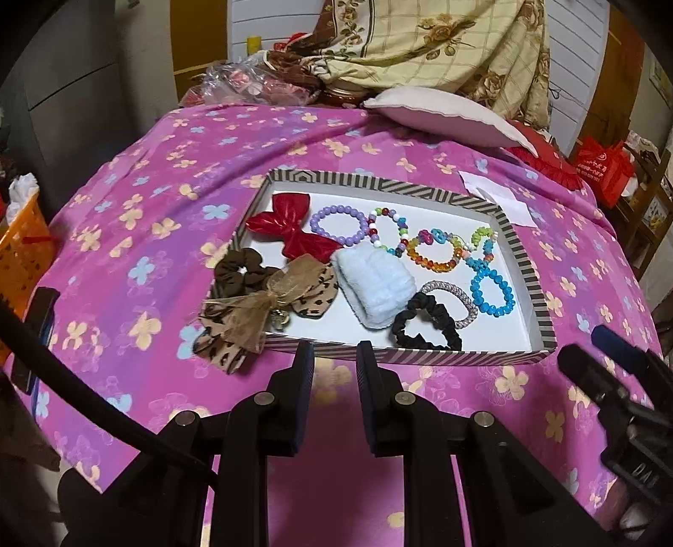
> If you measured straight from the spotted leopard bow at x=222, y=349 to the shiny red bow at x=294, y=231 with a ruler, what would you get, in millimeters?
~146 millimeters
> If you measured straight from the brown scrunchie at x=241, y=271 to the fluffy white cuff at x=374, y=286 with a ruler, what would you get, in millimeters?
~115 millimeters
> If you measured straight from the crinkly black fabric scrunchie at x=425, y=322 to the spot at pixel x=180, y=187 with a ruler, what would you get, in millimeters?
~378 millimeters
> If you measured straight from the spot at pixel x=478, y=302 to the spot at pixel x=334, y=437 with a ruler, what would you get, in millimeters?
~196 millimeters
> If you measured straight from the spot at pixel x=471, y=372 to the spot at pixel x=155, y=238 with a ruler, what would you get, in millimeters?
~394 millimeters
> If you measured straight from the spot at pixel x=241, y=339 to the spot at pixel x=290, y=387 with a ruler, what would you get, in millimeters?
~91 millimeters
